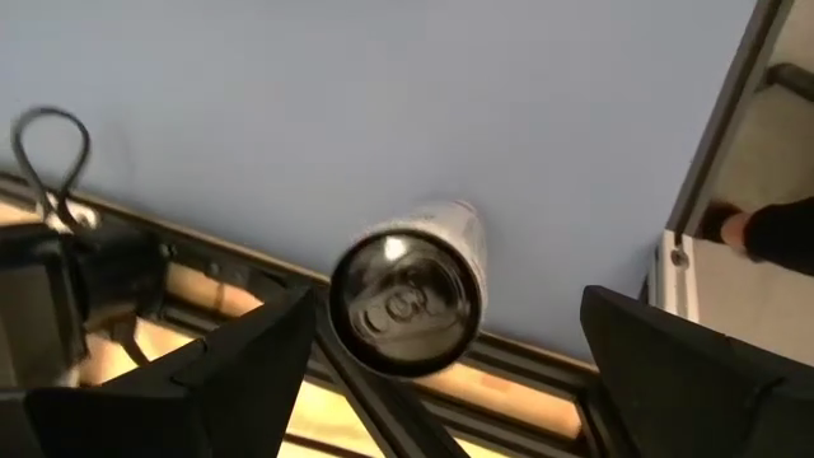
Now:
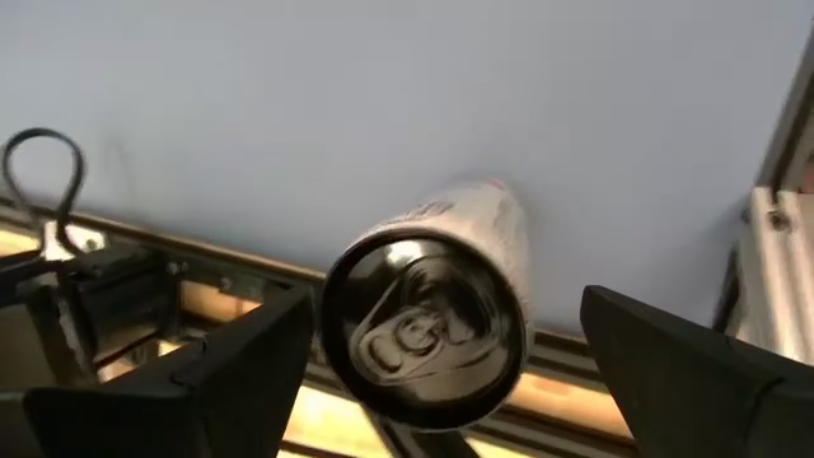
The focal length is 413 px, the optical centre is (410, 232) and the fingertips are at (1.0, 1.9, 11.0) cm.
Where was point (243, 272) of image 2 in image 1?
[229, 260]
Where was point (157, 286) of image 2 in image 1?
[146, 265]
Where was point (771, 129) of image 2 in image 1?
[681, 181]
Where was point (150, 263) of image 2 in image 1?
[143, 244]
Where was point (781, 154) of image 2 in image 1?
[684, 206]
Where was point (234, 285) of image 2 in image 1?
[221, 271]
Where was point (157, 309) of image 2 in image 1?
[143, 287]
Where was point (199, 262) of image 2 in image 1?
[188, 247]
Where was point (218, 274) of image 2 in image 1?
[206, 259]
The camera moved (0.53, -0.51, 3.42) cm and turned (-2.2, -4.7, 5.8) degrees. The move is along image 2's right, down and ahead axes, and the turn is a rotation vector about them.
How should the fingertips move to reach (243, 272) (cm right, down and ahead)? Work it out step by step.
In image 1: (229, 260)
Lens distortion: small
With the camera's turn undone = (229, 260) rotated by (2.2, 4.7, -5.8) degrees = (271, 259)
Parallax in x = 271 − 243 = 28 px
Pixels from centre = 271 − 410 = -139 px
Depth = (focal length × move right − pixels from centre × move ahead) ÷ parallax = (413 × 0.53 − (-139) × 3.42) ÷ 28 = (218.89 − (-475.38)) ÷ 28 = 694.27 ÷ 28 = 24.8 cm
Right of the camera = (x − centre x) × depth ÷ focal length = (243 − 410) × 24.8 ÷ 413 = -10.0 cm
Down from the camera = (y − centre y) × depth ÷ focal length = (272 − 232) × 24.8 ÷ 413 = 2.4 cm
From the fingertips = (right, down, depth) − fingertips = (-10.0, 2.4, 24.8) − (1.0, 1.9, 11.0) = (-11.0, 0.5, 13.8) cm
Between the fingers? no
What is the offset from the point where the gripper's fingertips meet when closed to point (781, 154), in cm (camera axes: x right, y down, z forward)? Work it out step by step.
In image 1: (684, 206)
Lens distortion: small
With the camera's turn undone = (684, 206) rotated by (2.2, 4.7, -5.8) degrees = (732, 157)
Parallax in x = 732 − 781 = -49 px
Pixels from centre = 732 − 410 = 322 px
Depth = (focal length × move right − pixels from centre × move ahead) ÷ parallax = (413 × 0.53 − 322 × 3.42) ÷ (-49) = (218.89 − 1101.24) ÷ (-49) = -882.35 ÷ (-49) = 18.0 cm
Right of the camera ≈ 16.4 cm
Down from the camera ≈ -3.5 cm
From the fingertips = (right, down, depth) − fingertips = (16.4, -3.5, 18.0) − (1.0, 1.9, 11.0) = (15.4, -5.4, 7.0) cm
Between the fingers? no
